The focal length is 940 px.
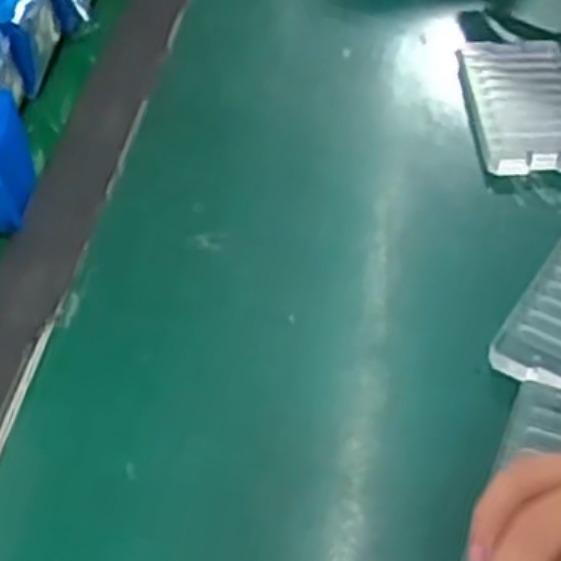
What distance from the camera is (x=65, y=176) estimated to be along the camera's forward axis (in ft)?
1.823

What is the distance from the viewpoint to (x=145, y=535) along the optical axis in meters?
0.411

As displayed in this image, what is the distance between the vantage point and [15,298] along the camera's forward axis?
19.65 inches

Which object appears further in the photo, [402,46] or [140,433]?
[402,46]

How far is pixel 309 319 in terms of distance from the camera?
0.492 m

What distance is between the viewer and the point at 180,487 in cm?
42.7

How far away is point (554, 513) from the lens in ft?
1.013

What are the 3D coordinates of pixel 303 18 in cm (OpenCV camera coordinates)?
(1.8, -19.3, 69.5)

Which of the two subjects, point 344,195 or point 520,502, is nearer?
point 520,502

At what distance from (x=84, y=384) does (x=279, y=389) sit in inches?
3.74

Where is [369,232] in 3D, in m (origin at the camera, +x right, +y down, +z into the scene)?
(0.051, -0.027, 0.531)

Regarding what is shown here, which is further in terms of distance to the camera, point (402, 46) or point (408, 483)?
point (402, 46)

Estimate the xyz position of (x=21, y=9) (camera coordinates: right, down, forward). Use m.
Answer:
(-0.157, -0.166, 0.594)

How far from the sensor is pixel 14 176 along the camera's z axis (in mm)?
522

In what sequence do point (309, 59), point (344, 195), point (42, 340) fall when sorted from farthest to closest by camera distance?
point (309, 59)
point (344, 195)
point (42, 340)

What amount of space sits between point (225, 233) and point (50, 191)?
101 millimetres

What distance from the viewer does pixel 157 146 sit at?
1.927ft

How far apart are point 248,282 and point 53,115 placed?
0.244 metres

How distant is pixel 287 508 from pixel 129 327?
13.4 centimetres

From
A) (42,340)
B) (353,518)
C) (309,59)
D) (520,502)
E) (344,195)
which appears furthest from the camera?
(309,59)

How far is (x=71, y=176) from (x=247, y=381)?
0.178m

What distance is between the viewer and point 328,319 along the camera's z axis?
0.491 m

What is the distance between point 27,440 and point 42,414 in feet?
0.052
